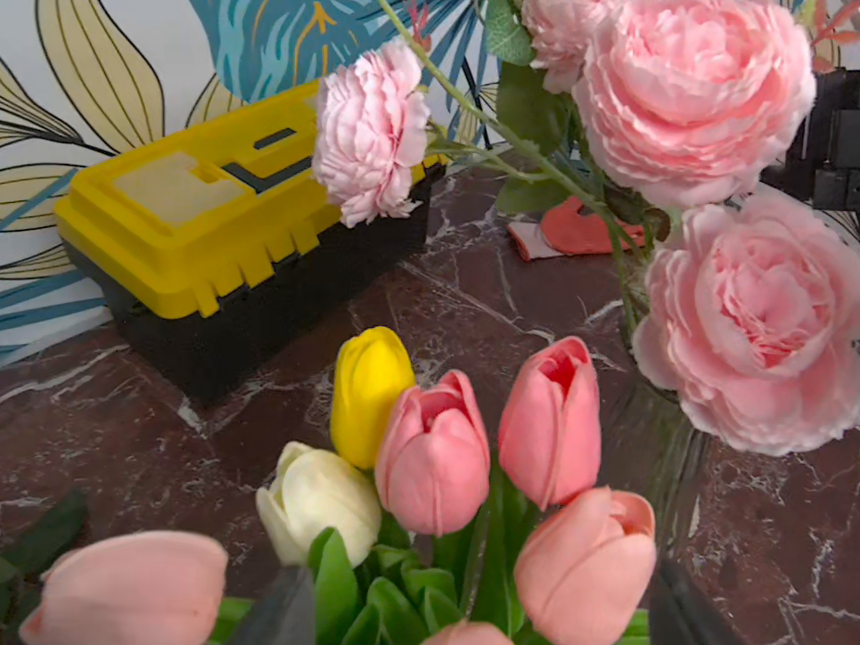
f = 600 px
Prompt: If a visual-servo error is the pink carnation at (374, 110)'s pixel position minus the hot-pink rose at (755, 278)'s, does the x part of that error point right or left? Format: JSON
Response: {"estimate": "left"}

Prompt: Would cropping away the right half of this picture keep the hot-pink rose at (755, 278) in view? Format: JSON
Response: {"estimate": "no"}

